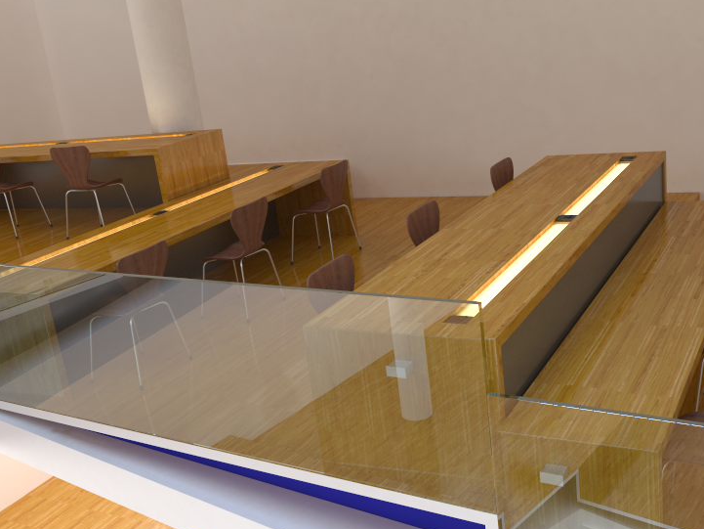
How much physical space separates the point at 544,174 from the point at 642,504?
9.78 ft

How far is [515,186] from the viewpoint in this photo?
202 inches

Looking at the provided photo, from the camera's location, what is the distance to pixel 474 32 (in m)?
7.35

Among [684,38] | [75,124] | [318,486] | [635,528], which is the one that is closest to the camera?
[635,528]

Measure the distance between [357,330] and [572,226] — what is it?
153 centimetres

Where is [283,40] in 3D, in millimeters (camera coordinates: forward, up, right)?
(8232, 2110, -647)

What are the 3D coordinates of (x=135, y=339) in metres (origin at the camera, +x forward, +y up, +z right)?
(3.76, -0.33, -0.95)

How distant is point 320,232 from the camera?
712 cm

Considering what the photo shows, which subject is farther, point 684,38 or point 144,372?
point 684,38

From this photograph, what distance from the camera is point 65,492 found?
952 centimetres

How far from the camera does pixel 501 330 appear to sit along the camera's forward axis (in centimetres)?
298

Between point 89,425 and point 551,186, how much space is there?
2.84 metres

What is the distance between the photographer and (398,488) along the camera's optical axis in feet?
10.4

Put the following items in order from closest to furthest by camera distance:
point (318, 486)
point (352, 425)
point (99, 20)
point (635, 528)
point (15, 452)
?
point (635, 528) → point (352, 425) → point (318, 486) → point (15, 452) → point (99, 20)

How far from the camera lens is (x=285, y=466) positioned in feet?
11.4

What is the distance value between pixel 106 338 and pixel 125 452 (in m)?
0.66

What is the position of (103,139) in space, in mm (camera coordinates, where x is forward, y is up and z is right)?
(7118, 1030, -2054)

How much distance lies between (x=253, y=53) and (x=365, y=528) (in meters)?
5.89

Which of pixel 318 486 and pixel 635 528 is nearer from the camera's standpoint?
pixel 635 528

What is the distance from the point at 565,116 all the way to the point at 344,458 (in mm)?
4714

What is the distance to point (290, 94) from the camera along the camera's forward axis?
27.5 feet

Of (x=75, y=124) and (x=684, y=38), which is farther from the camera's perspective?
(x=75, y=124)

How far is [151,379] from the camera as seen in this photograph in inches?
149
